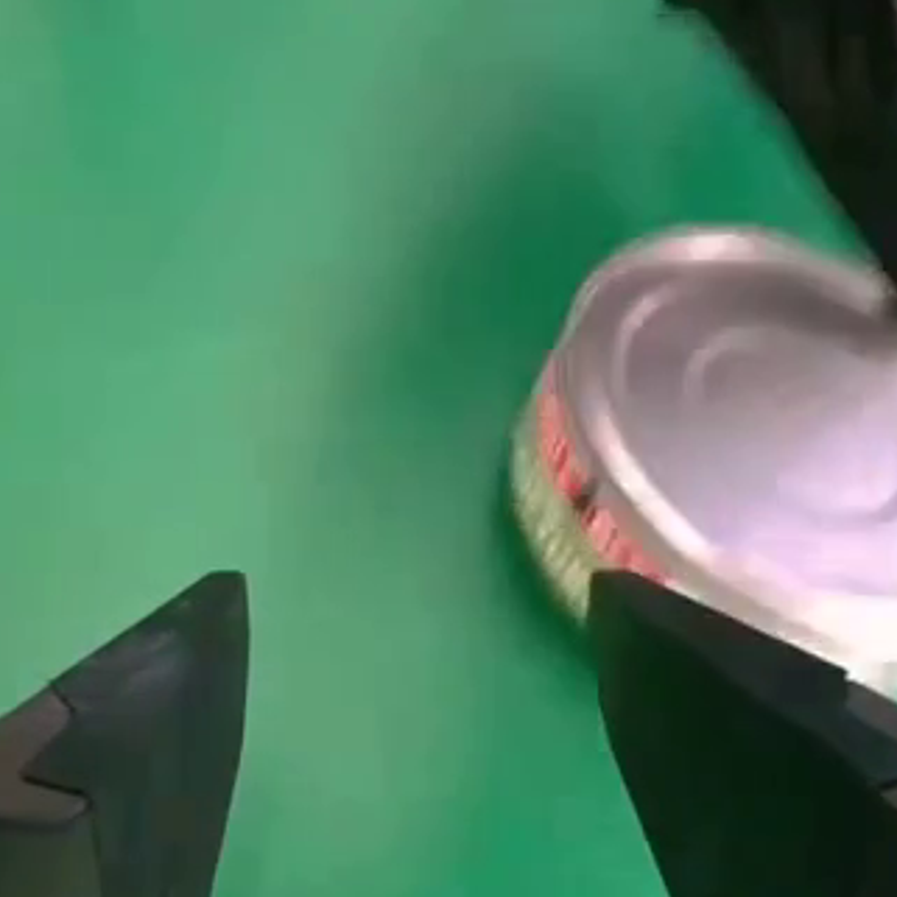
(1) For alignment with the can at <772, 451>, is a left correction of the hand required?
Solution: Nope
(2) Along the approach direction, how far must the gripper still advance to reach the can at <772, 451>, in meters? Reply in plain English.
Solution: The along-axis distance from the fingertips to the can at <772, 451> works out to 0.063 m.
